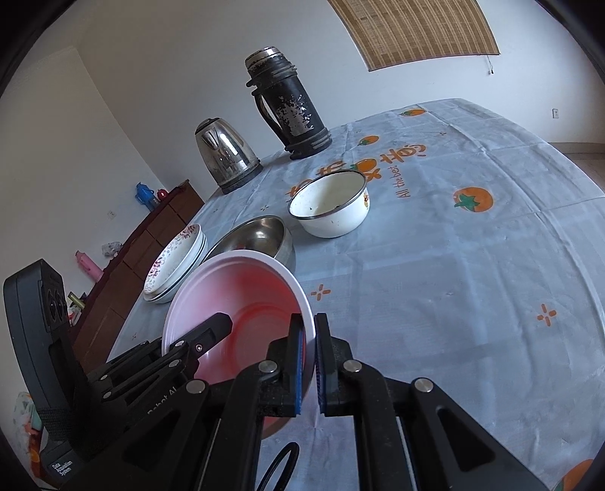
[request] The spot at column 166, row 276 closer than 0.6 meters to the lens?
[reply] Yes.
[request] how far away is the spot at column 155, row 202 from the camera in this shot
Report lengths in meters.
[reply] 2.171 meters.
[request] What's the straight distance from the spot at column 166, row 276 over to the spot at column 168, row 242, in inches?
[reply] 75.1 inches.
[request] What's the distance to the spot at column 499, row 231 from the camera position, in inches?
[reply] 6.8 inches.
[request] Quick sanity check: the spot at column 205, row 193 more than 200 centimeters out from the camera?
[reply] Yes.
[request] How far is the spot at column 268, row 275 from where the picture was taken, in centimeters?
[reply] 14.0 centimeters.
